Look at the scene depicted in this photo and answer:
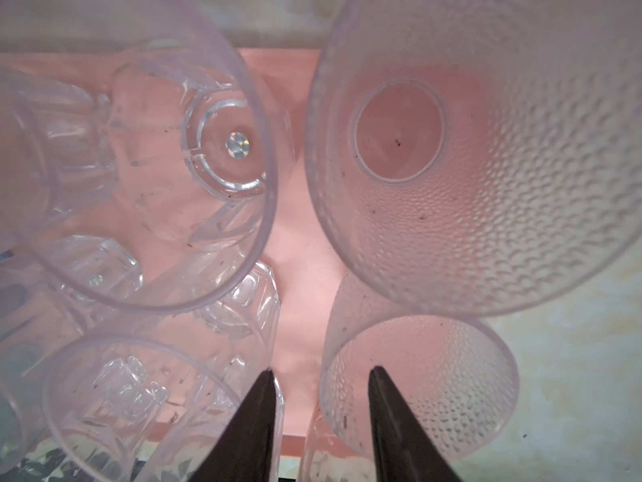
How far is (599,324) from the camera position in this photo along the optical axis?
18.0 cm

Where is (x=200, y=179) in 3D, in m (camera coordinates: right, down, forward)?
(-0.073, -0.035, 0.161)

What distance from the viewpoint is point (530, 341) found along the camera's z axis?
7.40 inches

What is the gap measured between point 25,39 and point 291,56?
14.7 cm

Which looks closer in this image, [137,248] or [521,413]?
[137,248]

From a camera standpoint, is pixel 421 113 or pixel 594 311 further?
pixel 594 311

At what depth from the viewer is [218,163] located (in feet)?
0.51

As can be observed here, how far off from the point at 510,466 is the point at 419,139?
26.5 cm

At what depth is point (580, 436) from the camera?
216 mm

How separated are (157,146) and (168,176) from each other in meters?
0.02

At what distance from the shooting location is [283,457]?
0.25 metres

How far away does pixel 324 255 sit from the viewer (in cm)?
17.3

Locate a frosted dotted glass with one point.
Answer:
(439, 397)

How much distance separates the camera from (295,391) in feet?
0.71

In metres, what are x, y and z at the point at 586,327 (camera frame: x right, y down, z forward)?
(0.176, 0.053, 0.181)

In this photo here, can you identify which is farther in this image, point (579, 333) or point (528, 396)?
point (528, 396)

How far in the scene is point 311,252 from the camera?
17.3 cm

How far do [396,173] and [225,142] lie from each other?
0.10 meters
